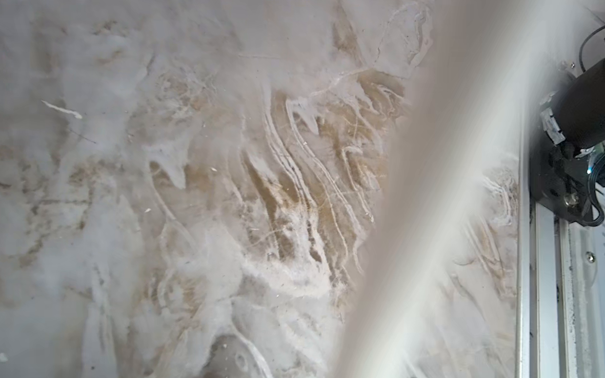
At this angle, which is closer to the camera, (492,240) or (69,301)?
(69,301)

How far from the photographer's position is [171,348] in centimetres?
15.5

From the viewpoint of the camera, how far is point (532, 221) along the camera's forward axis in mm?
275

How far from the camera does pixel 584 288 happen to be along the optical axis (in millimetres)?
258

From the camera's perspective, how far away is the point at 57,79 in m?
0.192

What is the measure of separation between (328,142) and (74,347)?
17.1cm

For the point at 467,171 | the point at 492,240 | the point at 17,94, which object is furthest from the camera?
the point at 467,171

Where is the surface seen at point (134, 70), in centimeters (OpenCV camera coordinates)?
(-9.6, -6.3, 20.8)

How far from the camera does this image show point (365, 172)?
23.2 cm

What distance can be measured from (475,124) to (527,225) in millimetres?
97

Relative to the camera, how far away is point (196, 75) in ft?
0.723

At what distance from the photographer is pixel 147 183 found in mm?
183

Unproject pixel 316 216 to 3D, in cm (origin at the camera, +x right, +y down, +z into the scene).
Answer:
(1.0, 1.7, 20.6)

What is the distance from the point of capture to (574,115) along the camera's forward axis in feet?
0.971

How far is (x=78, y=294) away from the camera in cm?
15.4

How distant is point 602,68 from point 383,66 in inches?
7.79

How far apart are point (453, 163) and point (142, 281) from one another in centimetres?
23.6

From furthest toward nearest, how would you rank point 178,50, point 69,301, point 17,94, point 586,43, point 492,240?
point 586,43, point 492,240, point 178,50, point 17,94, point 69,301

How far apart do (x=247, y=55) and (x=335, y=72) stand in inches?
2.67

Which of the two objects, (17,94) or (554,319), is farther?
(554,319)

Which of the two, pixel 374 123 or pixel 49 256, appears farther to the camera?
pixel 374 123

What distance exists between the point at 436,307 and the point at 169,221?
17.0 cm

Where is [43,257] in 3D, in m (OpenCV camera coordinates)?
(-0.113, 0.029, 0.156)
